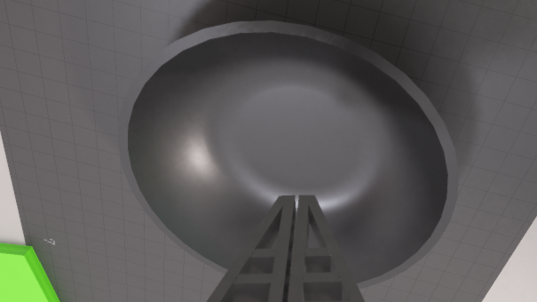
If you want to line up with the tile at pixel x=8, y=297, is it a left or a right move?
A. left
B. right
A
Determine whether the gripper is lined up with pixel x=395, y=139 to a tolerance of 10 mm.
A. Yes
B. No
B
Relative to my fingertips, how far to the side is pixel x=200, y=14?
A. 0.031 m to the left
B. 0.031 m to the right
A
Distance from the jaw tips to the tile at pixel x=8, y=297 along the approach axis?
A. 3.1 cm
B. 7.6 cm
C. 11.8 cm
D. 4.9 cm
B
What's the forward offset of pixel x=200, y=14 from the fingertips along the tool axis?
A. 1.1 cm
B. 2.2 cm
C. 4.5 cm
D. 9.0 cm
C
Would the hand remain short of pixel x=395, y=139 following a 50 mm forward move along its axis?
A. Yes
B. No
B
